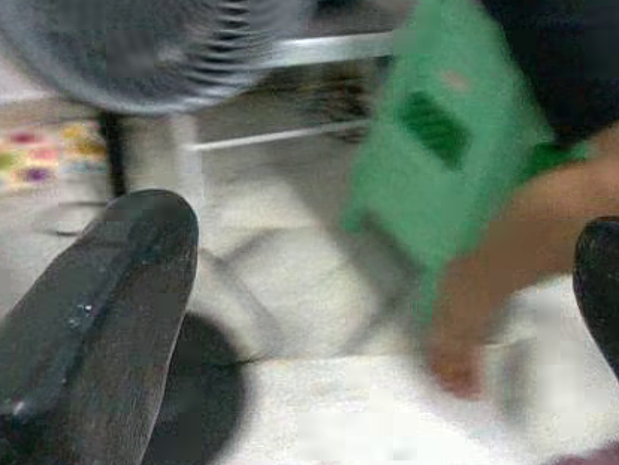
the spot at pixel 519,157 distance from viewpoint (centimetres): 85.4
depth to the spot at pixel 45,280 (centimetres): 7.1
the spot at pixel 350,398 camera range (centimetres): 91.7
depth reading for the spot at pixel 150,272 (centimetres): 7.8
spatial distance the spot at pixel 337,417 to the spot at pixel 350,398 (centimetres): 3.8
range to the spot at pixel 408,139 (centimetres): 99.2
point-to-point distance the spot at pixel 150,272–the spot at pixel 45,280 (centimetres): 1.2
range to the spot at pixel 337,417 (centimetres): 89.3
